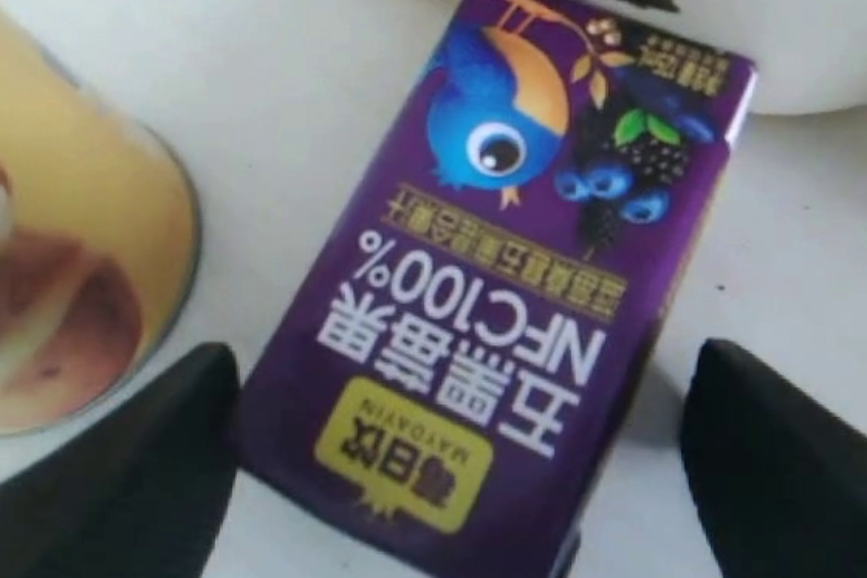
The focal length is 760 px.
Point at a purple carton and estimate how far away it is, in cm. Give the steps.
Location: (437, 395)
Opposite edges: (380, 547), (590, 7)
Apparent size = √((590 - 380)² + (547 - 7)²) = 579 px
Actual size ≈ 8.0 cm
Depth = focal length × actual size / apparent size = 760 × 8.0 / 579 = 10.5 cm
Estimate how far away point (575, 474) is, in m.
0.093
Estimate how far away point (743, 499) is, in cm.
10.0
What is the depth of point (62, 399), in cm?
12.5
